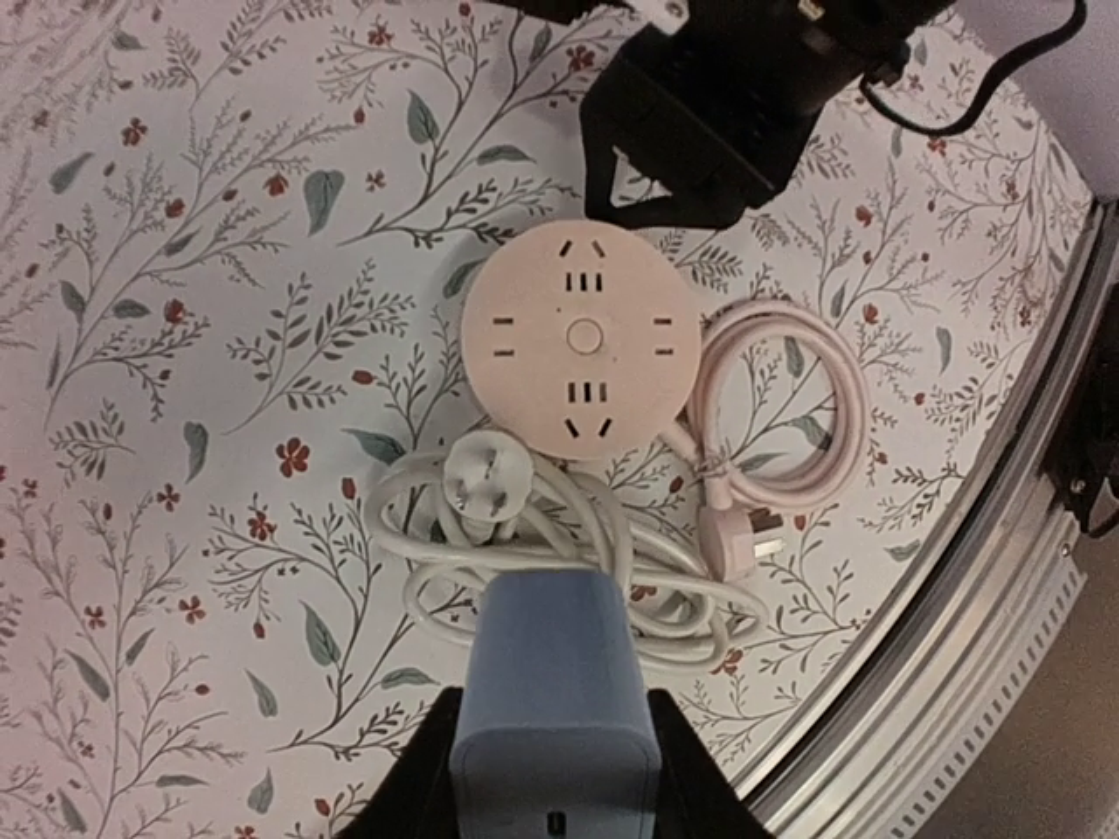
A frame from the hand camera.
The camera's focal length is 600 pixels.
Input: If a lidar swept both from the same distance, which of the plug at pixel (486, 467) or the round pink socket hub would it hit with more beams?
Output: The round pink socket hub.
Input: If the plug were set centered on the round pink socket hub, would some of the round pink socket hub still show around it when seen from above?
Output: Yes.
